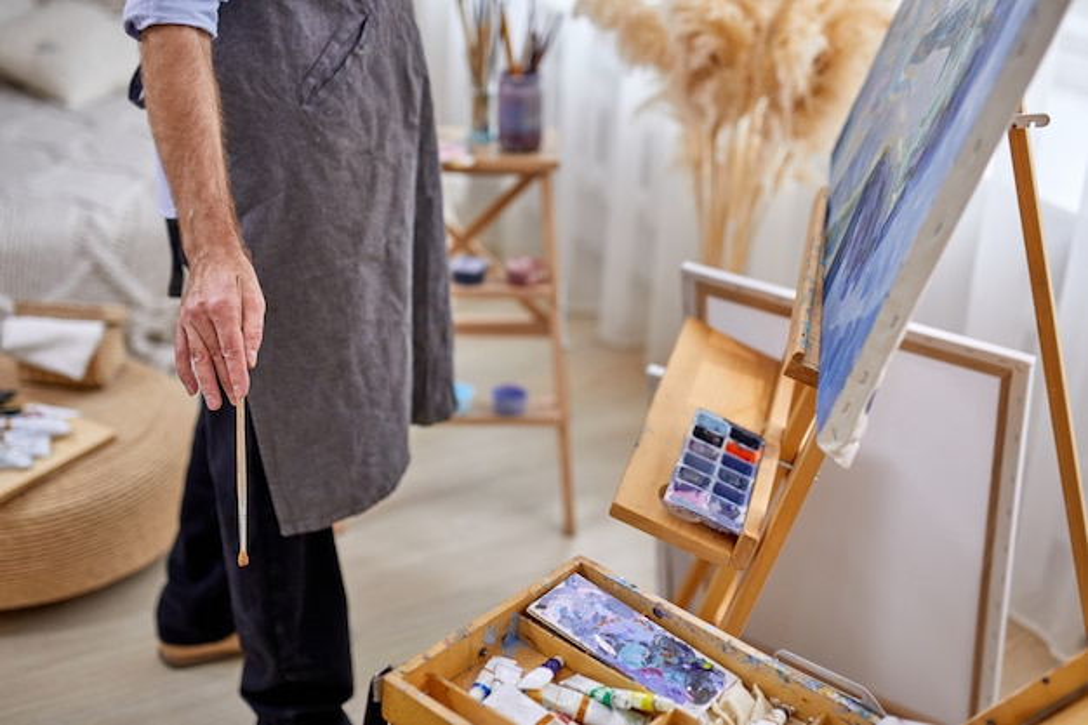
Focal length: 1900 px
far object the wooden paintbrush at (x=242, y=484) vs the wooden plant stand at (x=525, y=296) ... The wooden plant stand
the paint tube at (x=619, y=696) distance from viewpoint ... 2.2 m
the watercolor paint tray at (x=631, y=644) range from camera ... 2.3 m
